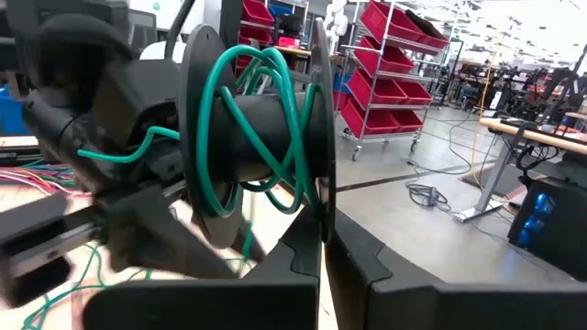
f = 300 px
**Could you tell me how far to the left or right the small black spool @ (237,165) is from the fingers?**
Left 3.3 centimeters.

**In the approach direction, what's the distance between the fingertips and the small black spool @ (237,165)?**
1.4 centimeters.

